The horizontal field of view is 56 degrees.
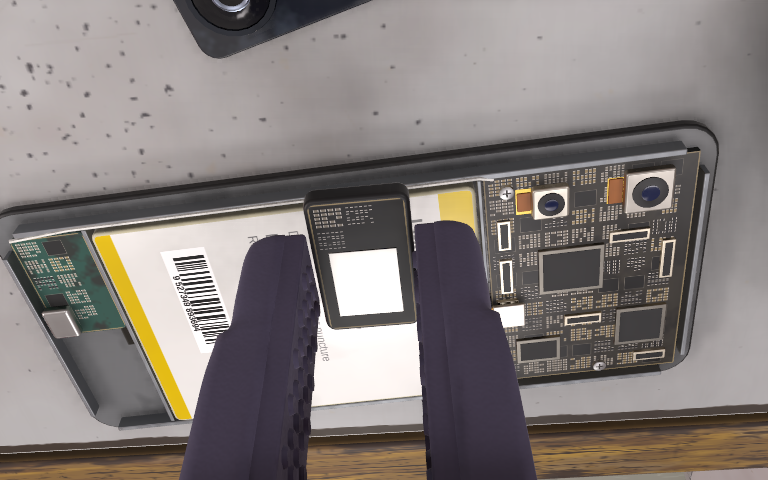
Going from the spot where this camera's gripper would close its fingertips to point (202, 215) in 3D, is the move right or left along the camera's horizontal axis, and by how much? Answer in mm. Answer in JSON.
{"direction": "left", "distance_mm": 36}

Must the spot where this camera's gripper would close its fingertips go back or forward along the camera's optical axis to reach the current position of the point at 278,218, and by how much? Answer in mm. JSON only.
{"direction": "forward", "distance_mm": 27}

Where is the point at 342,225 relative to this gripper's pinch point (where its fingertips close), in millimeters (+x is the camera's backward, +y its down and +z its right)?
(6, -7, -4)

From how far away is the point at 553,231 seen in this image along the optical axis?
16.4 centimetres

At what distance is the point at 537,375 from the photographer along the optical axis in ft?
0.627

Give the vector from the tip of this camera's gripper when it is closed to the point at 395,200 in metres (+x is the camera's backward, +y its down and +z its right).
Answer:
(0.009, -0.011, 0.005)

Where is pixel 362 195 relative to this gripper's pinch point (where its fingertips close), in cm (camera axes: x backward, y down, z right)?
(0.9, -1.2, 0.0)

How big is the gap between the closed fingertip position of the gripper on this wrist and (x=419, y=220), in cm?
3.1

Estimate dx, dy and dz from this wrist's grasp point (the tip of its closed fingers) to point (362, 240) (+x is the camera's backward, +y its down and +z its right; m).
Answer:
(0.004, -0.004, 0.000)

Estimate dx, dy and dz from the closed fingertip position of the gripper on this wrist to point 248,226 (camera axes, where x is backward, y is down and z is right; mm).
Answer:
(-29, -7, -26)

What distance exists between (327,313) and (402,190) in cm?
3.0

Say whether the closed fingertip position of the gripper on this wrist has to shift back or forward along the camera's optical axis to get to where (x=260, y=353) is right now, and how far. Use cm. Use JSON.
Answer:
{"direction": "back", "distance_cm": 2.7}

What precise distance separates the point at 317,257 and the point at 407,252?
16 mm

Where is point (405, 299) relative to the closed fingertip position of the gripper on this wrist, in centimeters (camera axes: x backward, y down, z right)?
(-0.4, 0.7, 0.7)

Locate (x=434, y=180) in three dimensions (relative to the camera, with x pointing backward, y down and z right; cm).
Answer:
(-15.3, -1.3, 1.1)

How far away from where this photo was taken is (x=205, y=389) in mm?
99

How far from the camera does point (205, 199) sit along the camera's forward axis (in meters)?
0.160

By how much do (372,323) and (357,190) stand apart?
0.029m

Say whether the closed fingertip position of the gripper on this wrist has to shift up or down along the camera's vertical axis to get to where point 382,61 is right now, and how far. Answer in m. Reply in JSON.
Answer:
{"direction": "up", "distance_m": 0.040}

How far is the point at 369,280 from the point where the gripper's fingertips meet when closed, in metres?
0.003
